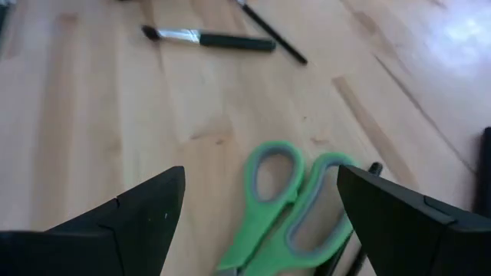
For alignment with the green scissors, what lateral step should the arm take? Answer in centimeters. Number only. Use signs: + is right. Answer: 0.8
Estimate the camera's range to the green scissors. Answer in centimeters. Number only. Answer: 13.5
